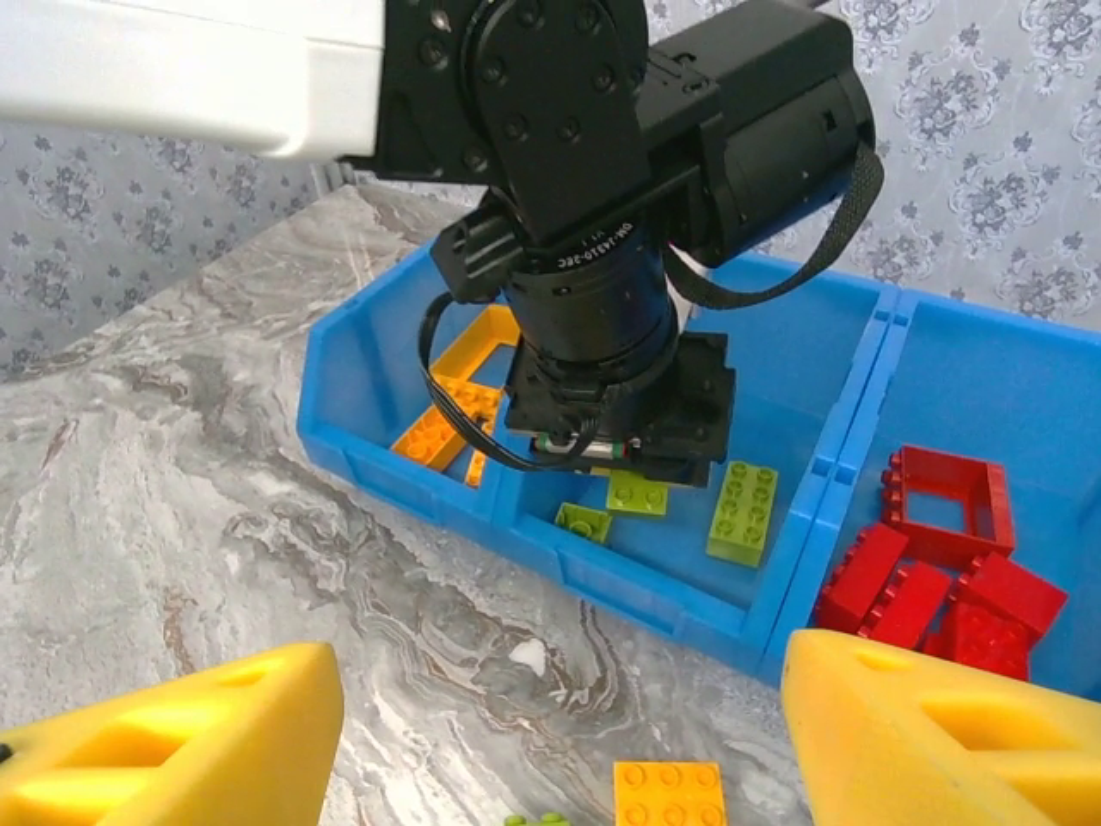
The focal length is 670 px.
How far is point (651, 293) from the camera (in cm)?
22.3
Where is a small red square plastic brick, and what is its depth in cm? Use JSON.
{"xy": [1007, 589], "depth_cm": 34.3}
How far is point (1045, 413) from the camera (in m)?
0.40
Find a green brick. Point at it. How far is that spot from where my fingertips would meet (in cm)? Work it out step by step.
Where the fingertips would meet: at (560, 668), depth ≈ 9.3 cm
Green brick: at (744, 511), depth ≈ 40.3 cm
Ahead = object depth - fingertip depth = 40.3 - 9.3 = 31.0 cm
Right of the fingertips ≈ 11.4 cm
Down from the fingertips ≈ 2.3 cm
Total distance = √(ahead² + right² + down²) = √(31.0² + 11.4² + 2.3²) = 33.1 cm
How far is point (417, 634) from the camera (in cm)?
38.0
